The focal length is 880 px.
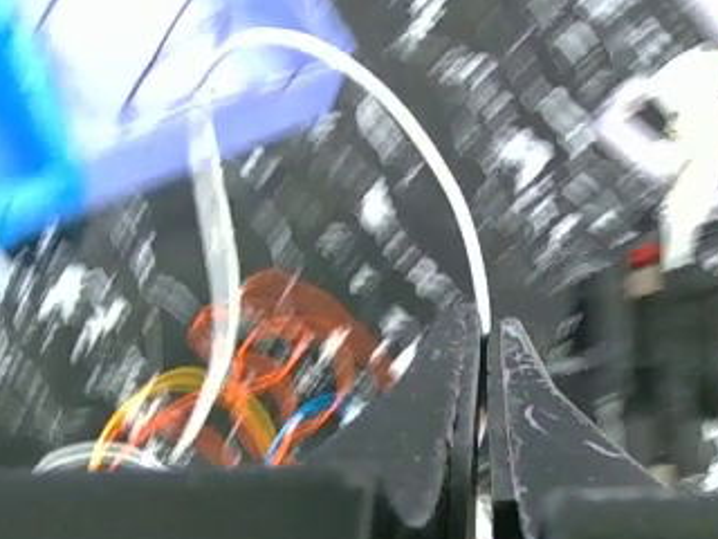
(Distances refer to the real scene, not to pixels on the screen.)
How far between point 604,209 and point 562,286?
0.254 feet

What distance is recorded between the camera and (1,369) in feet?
1.642

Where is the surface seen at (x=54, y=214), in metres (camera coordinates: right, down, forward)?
(-0.164, -0.031, 0.510)

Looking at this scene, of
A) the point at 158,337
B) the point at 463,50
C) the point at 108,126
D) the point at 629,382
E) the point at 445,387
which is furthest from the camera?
the point at 463,50

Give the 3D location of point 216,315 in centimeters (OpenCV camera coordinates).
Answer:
(-8.2, 2.6, 53.6)

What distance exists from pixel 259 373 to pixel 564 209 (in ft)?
0.816

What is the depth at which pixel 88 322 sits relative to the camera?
0.520 m

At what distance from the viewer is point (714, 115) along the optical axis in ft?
0.989

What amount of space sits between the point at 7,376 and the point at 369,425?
44.8 centimetres

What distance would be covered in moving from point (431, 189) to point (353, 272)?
87 millimetres

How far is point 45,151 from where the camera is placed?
1.594 ft

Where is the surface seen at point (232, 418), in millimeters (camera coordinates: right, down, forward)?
(-69, 83, 515)

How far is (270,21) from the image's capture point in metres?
0.593

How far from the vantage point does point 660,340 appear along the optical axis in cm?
30.3

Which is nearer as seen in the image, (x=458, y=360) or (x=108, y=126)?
(x=458, y=360)

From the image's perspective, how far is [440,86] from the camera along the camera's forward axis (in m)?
0.642

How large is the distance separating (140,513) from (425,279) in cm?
54.2

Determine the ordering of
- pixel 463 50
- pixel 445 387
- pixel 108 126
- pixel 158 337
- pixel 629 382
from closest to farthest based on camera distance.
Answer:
1. pixel 445 387
2. pixel 629 382
3. pixel 158 337
4. pixel 108 126
5. pixel 463 50

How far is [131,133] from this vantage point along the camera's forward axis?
0.491m

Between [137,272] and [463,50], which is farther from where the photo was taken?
[463,50]

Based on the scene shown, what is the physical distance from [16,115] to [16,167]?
0.041 metres

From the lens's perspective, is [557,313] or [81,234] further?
[557,313]

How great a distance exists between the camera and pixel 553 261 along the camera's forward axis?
0.602 m
